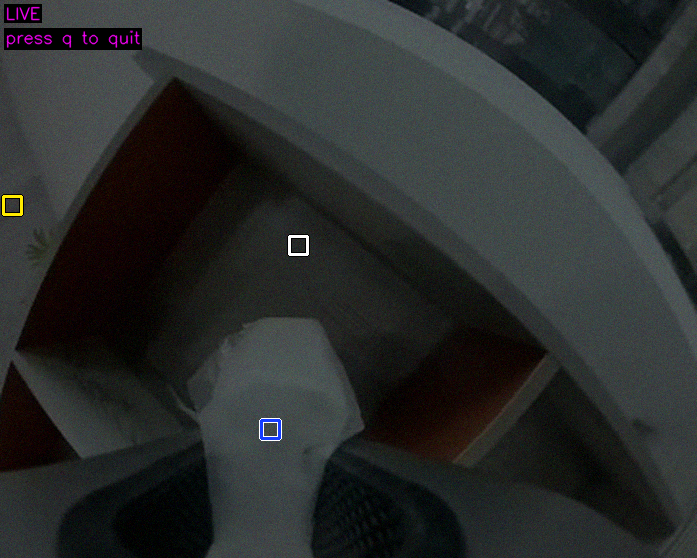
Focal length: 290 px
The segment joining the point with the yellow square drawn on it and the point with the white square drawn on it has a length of 2013 mm.
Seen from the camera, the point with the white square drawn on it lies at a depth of 264 mm.
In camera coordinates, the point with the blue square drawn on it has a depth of 84 mm.
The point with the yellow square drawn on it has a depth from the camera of 924 mm.
